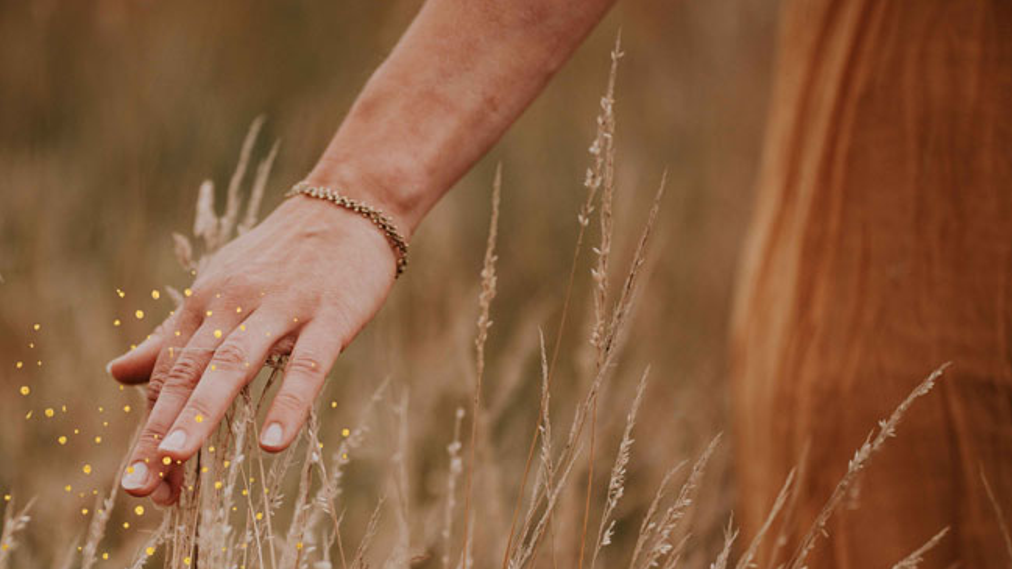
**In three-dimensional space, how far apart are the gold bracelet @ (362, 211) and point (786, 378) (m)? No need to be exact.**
0.26 m

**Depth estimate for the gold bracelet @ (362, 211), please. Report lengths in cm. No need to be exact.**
63 cm

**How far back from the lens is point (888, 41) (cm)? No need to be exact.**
69 cm

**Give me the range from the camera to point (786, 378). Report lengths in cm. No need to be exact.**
74 cm

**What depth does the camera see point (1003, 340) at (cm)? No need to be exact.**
67 cm

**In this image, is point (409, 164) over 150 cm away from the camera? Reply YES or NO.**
NO

